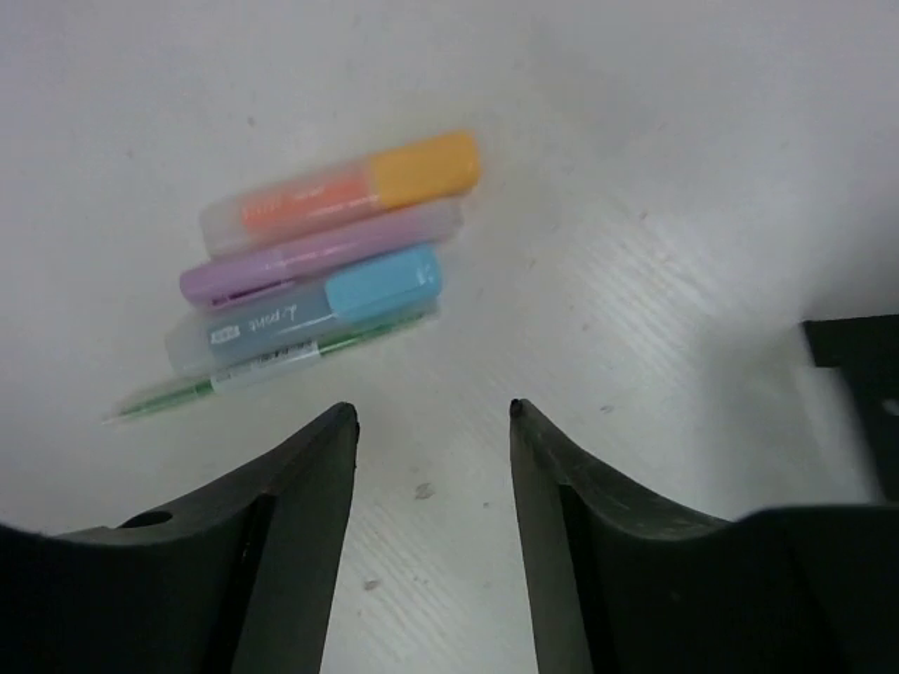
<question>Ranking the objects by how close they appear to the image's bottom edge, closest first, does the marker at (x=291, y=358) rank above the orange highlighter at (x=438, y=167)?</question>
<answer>yes</answer>
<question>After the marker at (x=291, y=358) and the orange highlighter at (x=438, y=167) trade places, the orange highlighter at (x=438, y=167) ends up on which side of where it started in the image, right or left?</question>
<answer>left</answer>
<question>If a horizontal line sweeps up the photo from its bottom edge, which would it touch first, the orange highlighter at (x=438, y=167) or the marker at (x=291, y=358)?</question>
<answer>the marker</answer>
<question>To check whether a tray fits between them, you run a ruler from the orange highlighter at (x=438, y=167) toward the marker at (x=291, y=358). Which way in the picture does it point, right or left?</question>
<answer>left</answer>
